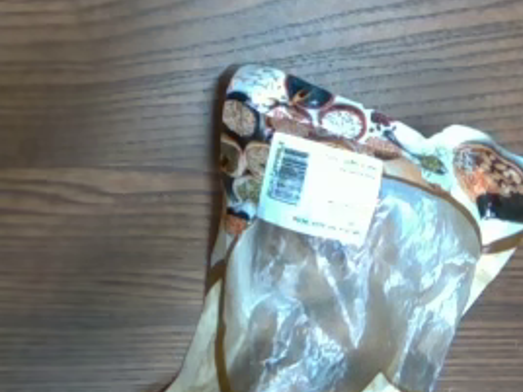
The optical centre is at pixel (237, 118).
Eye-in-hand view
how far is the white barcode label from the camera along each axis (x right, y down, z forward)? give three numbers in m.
0.036, 0.025, 0.271
